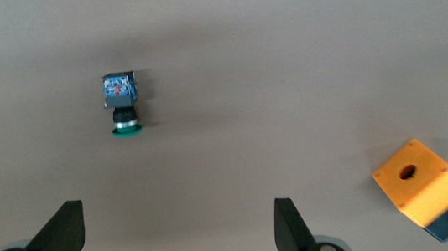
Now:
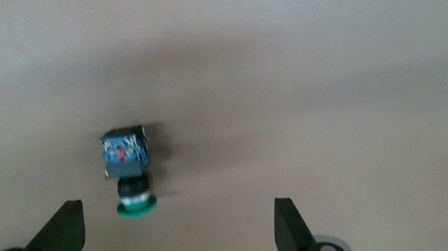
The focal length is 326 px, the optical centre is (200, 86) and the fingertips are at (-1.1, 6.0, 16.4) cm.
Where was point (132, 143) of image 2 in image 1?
[125, 82]
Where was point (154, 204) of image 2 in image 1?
[140, 130]
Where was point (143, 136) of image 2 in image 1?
[134, 79]
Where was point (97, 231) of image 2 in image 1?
[96, 152]
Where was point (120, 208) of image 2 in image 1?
[114, 131]
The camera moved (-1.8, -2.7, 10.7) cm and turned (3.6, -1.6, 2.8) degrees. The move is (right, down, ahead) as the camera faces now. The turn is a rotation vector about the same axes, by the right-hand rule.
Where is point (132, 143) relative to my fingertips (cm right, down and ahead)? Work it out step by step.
Same point in image 1: (125, 82)
Lens distortion: small
Corrected for the turn = (125, 82) rotated by (-3.6, 1.6, -2.8) degrees = (135, 106)
Shift in y = 106 - 143 = -37 px
Pixels from centre = 106 - 86 = 20 px
Depth = (focal length * move down - pixels from centre * move ahead) / shift = (326 * (-2.7) - 20 * 10.7) / (-37) = (-880.2 - 214) / (-37) = -1094.2 / (-37) = 29.6 cm
Right of the camera = (x - centre x) * depth / focal length = (132 - 200) * 29.6 / 326 = -6.2 cm
Down from the camera = (y - centre y) * depth / focal length = (143 - 86) * 29.6 / 326 = 5.2 cm
From the fingertips = (right, down, depth) - fingertips = (-6.2, 5.2, 29.6) - (-1.1, 6.0, 16.4) = (-5.1, -0.8, 13.2) cm
Between the fingers? no
